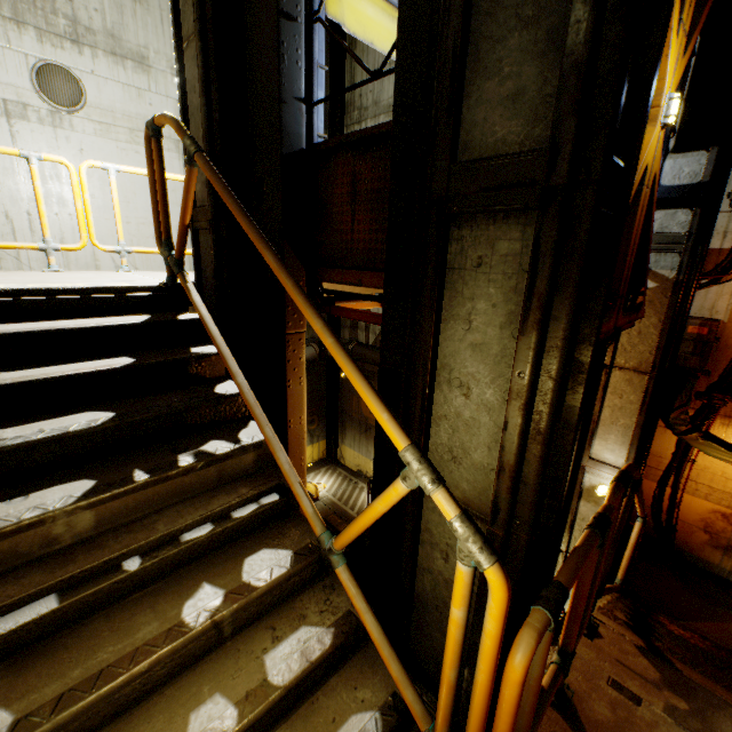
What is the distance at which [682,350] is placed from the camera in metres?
5.98

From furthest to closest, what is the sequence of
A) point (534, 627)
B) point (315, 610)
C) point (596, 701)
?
1. point (596, 701)
2. point (315, 610)
3. point (534, 627)

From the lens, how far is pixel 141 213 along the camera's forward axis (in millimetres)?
8336

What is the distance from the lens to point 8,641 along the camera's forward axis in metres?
1.58

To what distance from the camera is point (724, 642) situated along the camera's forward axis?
5.30 m

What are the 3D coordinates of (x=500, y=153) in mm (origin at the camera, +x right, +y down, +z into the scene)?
(549, -867, 1495)

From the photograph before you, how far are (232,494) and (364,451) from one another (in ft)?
35.3

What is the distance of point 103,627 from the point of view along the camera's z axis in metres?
1.77

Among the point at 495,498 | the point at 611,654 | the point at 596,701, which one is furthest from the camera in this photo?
the point at 611,654

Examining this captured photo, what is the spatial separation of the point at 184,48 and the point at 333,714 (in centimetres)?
508

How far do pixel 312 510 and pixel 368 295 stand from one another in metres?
2.40

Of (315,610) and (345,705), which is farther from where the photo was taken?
(315,610)

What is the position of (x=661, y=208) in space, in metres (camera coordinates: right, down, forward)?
(3.40, -1.81, 4.21)

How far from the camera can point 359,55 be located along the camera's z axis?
10.1m

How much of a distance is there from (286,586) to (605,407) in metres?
4.72

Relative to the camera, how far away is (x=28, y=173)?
6949mm

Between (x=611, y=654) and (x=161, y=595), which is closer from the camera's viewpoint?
(x=161, y=595)

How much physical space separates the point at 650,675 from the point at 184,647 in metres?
3.08

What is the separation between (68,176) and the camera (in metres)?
7.35

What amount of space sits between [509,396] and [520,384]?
75 mm

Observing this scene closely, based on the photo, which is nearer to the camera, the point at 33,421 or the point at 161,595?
the point at 161,595

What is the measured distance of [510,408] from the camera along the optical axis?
159 cm

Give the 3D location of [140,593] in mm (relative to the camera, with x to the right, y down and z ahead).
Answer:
(-1201, 1207, 1945)
